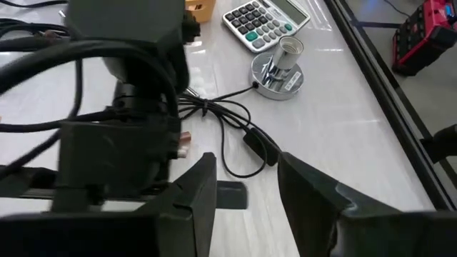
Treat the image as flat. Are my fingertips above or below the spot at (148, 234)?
above

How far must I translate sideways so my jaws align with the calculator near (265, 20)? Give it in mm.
65 right

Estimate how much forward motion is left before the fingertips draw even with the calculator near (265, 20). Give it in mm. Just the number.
425

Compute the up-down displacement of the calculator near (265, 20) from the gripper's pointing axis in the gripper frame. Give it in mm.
94 up

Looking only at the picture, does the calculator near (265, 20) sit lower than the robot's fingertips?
no

